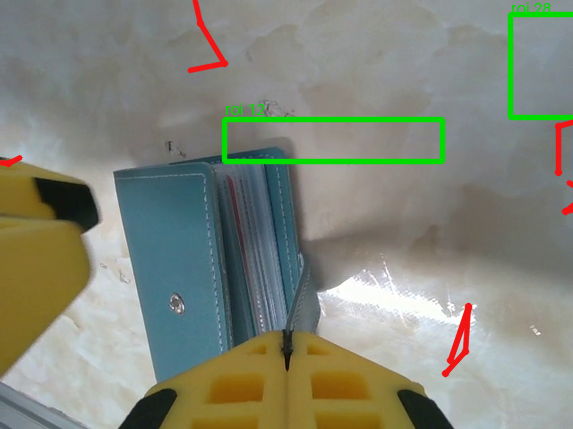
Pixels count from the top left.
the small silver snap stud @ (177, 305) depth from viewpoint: 13.3cm
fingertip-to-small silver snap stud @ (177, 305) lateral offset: left 4.2cm
